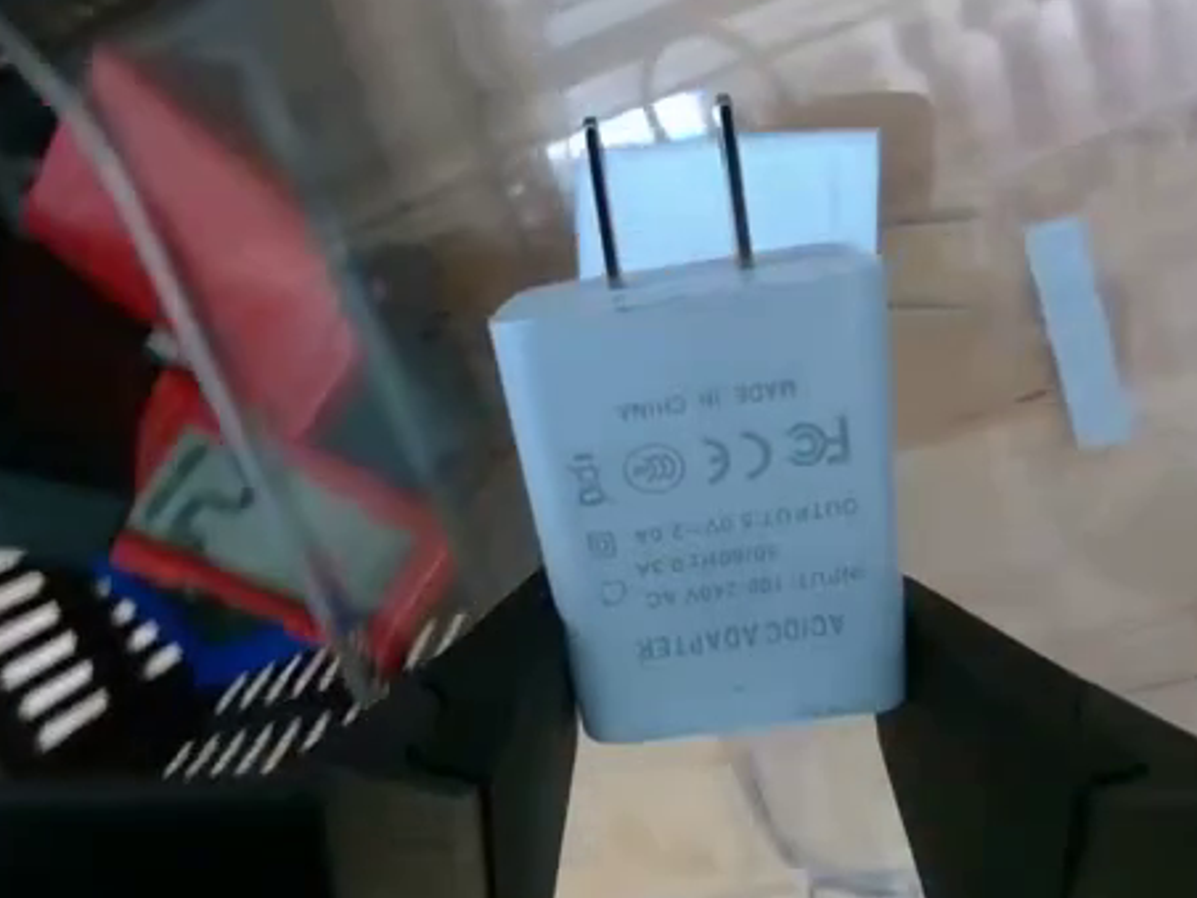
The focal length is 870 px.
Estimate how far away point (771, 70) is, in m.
0.147
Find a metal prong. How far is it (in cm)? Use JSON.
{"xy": [610, 258], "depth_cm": 9.1}
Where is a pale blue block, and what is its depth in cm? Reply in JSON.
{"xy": [1057, 239], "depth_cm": 14.7}
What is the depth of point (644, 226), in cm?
9.2
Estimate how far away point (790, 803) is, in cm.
19.1
